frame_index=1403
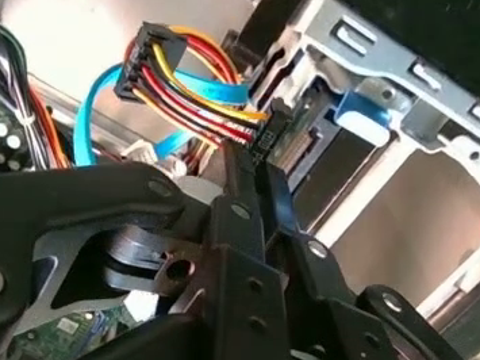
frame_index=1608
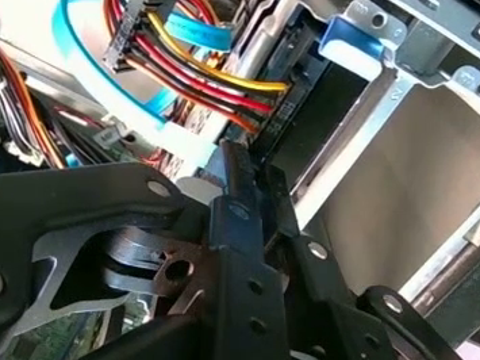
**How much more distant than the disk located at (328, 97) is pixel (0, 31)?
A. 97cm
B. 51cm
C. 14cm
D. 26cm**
C.

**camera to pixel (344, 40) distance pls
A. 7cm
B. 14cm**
B.

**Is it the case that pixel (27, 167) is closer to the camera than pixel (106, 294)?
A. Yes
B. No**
B.

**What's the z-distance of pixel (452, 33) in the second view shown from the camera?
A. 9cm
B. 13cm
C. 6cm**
B.

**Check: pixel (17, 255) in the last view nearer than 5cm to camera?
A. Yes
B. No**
B.

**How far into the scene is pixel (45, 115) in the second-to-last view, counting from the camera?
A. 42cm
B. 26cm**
B.

